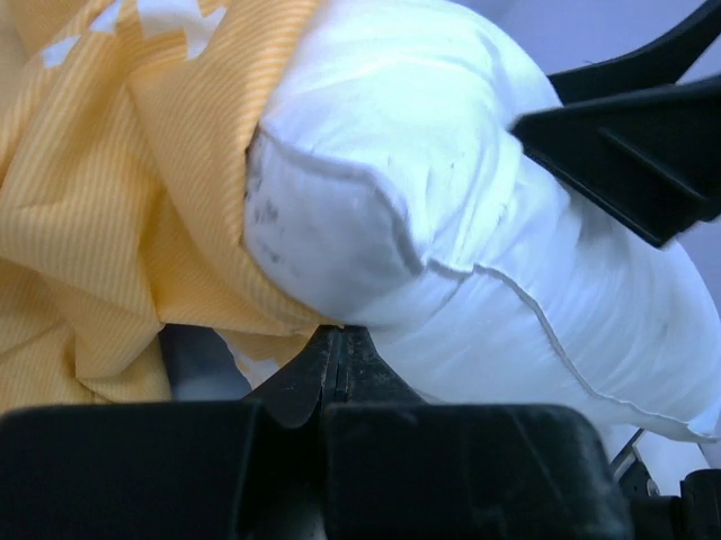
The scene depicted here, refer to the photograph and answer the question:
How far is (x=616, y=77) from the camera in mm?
237

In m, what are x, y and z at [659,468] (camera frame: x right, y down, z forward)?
(0.381, 0.248, 0.561)

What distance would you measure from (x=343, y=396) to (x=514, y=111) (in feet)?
0.48

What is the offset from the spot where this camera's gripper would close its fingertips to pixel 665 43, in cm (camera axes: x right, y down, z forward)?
(16.3, -13.8, 7.8)

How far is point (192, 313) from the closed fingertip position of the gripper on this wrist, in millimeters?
65

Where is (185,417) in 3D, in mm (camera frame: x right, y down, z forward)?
(-14, 11, 34)

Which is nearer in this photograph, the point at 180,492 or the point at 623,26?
the point at 180,492

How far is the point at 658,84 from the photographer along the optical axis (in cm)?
23.6

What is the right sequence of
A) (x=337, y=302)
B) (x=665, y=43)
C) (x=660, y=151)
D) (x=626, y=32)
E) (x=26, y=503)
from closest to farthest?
(x=26, y=503), (x=337, y=302), (x=660, y=151), (x=665, y=43), (x=626, y=32)

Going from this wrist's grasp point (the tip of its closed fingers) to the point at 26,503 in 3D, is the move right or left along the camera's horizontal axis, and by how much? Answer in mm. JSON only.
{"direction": "left", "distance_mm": 17}

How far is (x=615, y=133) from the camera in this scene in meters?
0.17

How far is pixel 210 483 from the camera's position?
0.103 ft

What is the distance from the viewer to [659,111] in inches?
6.67

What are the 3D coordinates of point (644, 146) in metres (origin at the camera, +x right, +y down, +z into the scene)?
(0.113, -0.052, 0.174)

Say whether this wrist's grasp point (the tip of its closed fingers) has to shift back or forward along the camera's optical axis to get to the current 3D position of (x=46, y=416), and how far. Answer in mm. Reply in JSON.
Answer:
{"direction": "back", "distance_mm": 115}

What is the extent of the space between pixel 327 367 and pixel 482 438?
0.223 ft

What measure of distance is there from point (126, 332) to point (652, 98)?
22.8 centimetres

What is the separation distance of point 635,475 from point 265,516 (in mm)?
645

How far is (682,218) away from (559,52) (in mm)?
705

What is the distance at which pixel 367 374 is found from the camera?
93 millimetres

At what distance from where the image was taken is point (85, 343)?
0.608 feet

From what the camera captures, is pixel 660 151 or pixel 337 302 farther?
pixel 660 151

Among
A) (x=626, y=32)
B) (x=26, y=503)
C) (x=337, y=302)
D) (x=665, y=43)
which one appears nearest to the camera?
(x=26, y=503)

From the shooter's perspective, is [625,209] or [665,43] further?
[665,43]

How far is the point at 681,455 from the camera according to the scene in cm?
59.4

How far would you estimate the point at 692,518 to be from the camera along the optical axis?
423mm
